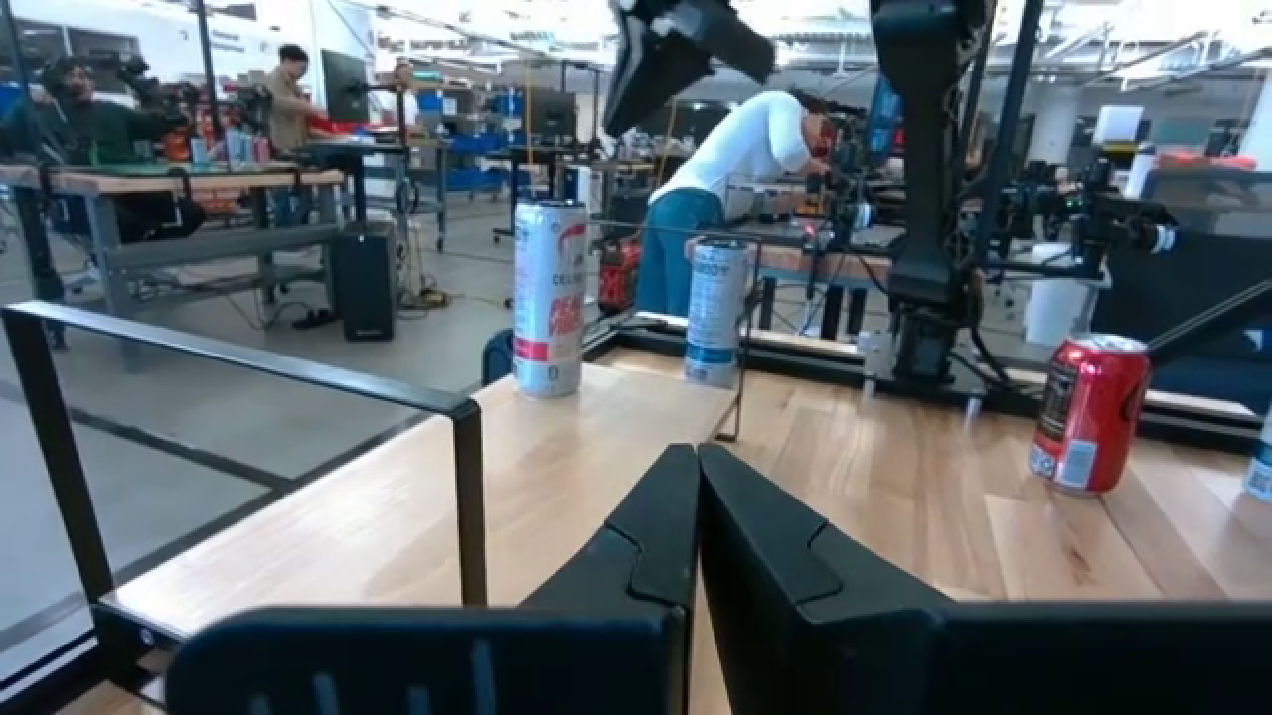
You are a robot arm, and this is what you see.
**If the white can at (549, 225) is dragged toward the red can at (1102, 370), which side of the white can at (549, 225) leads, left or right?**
Right.

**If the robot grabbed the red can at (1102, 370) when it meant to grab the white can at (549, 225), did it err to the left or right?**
Right.

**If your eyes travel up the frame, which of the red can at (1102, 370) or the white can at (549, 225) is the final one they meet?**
The white can.

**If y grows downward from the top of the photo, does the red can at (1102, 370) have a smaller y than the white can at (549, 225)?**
No.

